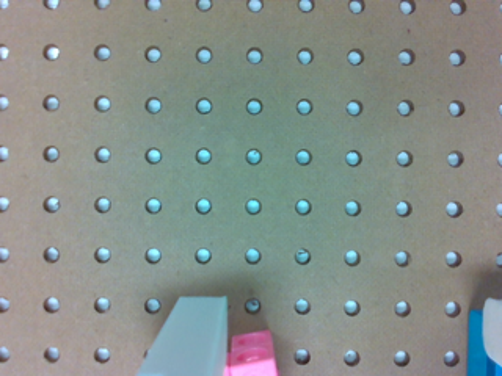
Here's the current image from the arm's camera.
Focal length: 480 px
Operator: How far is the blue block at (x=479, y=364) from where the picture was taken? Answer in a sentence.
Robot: From the look of it, the blue block at (x=479, y=364) is 23.7 centimeters from the camera.
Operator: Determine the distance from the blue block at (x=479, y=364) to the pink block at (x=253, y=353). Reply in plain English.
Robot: Straight-line distance, the blue block at (x=479, y=364) to the pink block at (x=253, y=353): 11.3 centimeters.
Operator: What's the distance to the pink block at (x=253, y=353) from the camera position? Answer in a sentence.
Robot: The pink block at (x=253, y=353) is at a depth of 21.6 centimeters.
